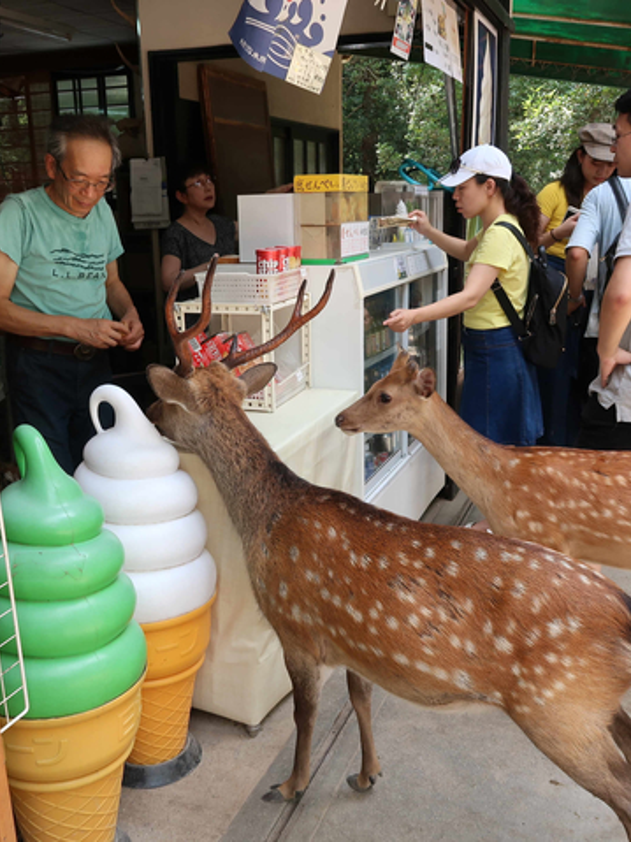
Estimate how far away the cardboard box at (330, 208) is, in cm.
329.1
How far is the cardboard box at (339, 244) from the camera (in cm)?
331.6
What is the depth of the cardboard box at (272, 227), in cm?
326.8
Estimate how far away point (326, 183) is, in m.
3.285
